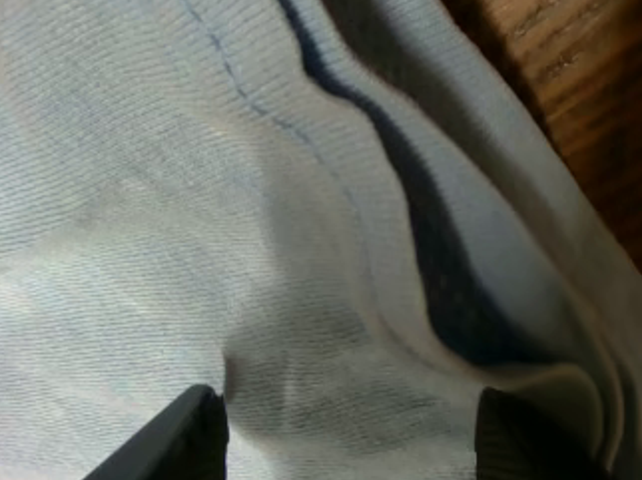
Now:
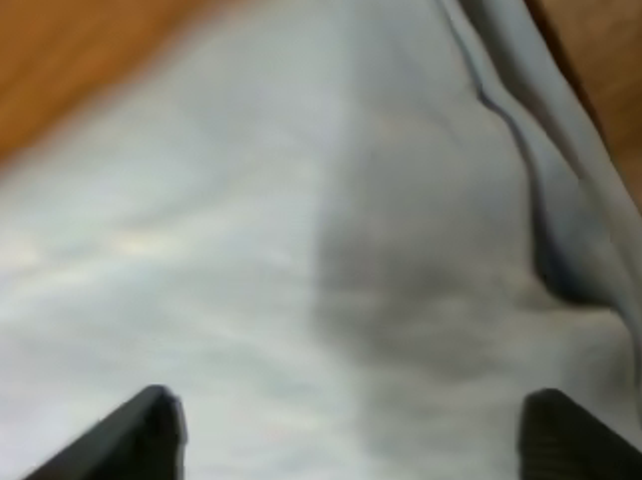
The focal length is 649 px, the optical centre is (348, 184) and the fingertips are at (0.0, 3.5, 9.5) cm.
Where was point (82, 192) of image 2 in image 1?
out of view
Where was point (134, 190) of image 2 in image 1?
out of view
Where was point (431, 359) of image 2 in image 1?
[346, 424]
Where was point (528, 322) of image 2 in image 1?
[464, 376]
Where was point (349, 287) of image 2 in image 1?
[231, 340]
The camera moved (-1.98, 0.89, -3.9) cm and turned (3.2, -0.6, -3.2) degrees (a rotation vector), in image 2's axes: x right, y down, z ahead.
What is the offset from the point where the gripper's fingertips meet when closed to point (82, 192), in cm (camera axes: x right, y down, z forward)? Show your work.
Match in image 1: out of view, so can't triangulate
Depth: about 16.0 cm
Right of the camera = (x - centre x) * depth / focal length = (82 - 348) * 16.0 / 649 = -6.6 cm
Down from the camera = (y - centre y) * depth / focal length = (192 - 184) * 16.0 / 649 = 0.2 cm
From the fingertips = (right, down, depth) - fingertips = (-6.6, 0.2, 16.0) - (0.0, 3.5, 9.5) = (-6.6, -3.3, 6.5) cm
Would the fingertips close on that exact spot? no
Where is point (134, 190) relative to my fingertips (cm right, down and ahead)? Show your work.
Match in image 1: out of view, so can't triangulate
Depth: about 15.4 cm
Right of the camera = (x - centre x) * depth / focal length = (134 - 348) * 15.4 / 649 = -5.1 cm
Down from the camera = (y - centre y) * depth / focal length = (190 - 184) * 15.4 / 649 = 0.1 cm
From the fingertips = (right, down, depth) - fingertips = (-5.1, 0.1, 15.4) - (0.0, 3.5, 9.5) = (-5.1, -3.4, 5.9) cm
Would the fingertips close on that exact spot? no
